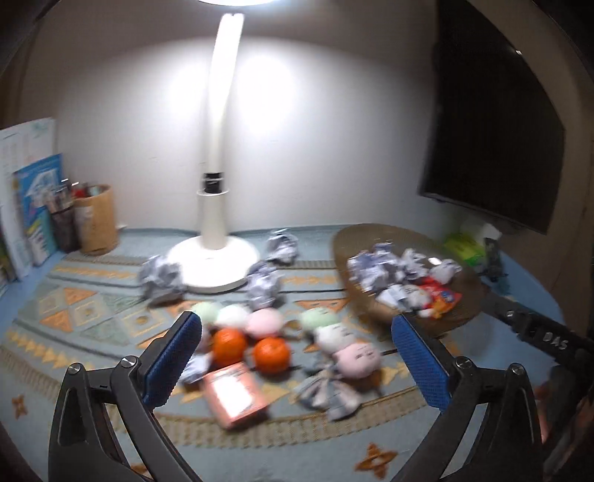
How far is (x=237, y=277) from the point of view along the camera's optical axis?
1.065 ft

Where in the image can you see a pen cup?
[94,218]

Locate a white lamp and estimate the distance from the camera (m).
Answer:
(213, 256), 0.365 m

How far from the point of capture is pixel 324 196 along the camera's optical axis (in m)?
0.45

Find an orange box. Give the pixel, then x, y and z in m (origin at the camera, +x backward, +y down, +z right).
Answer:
(235,395), at (-0.167, 0.131, -0.052)

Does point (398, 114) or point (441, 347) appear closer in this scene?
point (441, 347)

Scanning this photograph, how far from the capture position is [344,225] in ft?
1.61

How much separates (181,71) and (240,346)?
449mm

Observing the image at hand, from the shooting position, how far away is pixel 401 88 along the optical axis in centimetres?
35.4

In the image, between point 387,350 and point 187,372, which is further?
point 387,350

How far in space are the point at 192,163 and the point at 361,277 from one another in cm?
35.1

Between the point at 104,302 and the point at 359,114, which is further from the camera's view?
the point at 359,114

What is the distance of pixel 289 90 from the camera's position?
1.113 ft

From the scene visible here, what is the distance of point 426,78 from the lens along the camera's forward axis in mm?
340

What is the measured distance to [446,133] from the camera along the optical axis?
0.31 m

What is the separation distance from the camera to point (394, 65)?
1.068 feet

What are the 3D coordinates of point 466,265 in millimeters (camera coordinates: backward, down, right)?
(-328, 33, 312)

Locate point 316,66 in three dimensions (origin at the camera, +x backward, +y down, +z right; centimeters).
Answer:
(-32.1, -33.3, 4.1)

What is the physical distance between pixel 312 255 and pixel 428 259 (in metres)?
0.23

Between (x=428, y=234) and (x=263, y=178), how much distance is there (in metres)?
0.45
